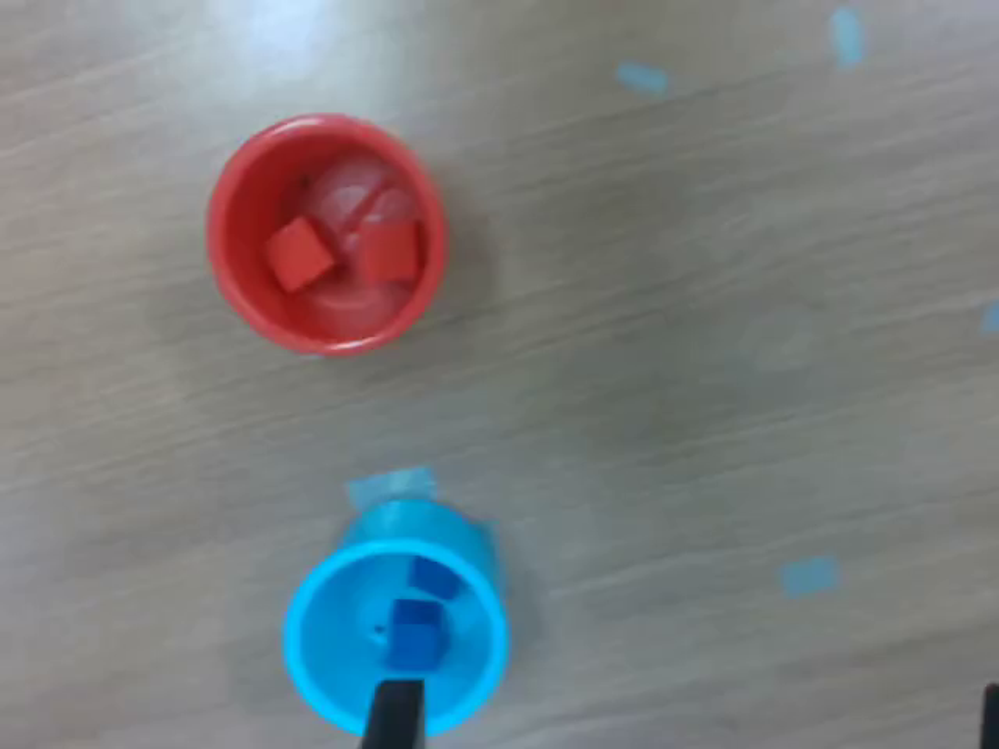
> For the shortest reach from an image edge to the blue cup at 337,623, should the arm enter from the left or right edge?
Left
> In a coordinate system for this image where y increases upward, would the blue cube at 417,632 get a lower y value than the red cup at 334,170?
Yes
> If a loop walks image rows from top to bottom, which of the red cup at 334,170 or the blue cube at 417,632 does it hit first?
The red cup
